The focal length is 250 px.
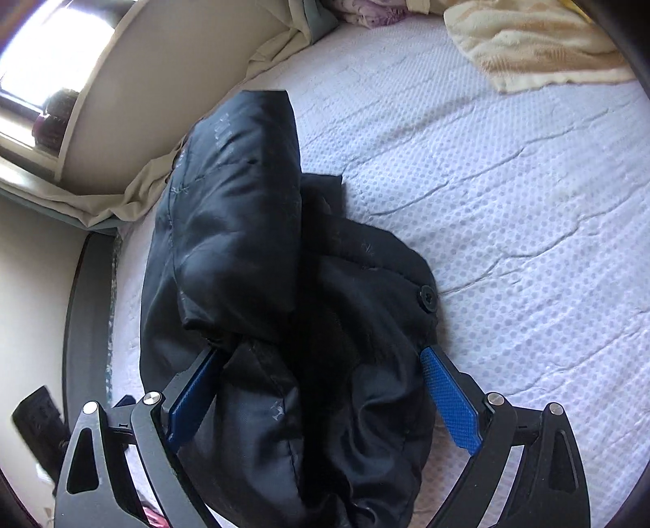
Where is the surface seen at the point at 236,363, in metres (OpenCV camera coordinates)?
(-0.035, 0.035, 0.095)

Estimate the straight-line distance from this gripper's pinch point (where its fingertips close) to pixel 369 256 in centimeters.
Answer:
5.4

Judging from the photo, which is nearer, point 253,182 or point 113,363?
point 253,182

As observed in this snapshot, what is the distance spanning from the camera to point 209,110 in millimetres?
592

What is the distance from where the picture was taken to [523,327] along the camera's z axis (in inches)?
4.64

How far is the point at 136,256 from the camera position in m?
0.608

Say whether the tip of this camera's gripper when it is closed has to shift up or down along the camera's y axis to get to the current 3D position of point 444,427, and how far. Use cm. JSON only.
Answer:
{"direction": "down", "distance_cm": 5.8}

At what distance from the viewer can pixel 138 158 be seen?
2.346ft

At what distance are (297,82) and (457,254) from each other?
0.389 m

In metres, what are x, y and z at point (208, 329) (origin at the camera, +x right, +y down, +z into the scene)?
(-0.047, 0.021, 0.095)

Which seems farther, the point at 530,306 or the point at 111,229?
the point at 111,229

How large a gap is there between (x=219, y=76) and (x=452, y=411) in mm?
956

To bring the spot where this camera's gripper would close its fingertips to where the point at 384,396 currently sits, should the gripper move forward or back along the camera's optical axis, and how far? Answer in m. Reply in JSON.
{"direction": "back", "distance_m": 0.030}

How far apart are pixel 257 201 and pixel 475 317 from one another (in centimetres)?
14.5

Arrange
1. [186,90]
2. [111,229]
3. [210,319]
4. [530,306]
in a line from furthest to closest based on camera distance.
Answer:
[111,229] > [186,90] > [530,306] > [210,319]

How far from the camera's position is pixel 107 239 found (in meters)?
0.932

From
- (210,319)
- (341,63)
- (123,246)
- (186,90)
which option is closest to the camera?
(210,319)

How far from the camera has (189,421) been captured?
0.234 feet

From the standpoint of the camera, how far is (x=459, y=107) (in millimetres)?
174

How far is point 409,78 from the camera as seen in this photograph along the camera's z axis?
211mm

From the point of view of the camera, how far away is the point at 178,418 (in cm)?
6.5

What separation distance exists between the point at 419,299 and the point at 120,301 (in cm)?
91.4

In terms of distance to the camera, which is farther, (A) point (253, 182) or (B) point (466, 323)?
(B) point (466, 323)

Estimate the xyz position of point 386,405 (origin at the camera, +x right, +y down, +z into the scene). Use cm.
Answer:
(2.8, 5.6, 9.8)

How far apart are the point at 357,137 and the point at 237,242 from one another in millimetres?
198

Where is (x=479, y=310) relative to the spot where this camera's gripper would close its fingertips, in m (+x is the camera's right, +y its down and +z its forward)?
(0.101, -0.016, 0.010)

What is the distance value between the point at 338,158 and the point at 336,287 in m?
0.173
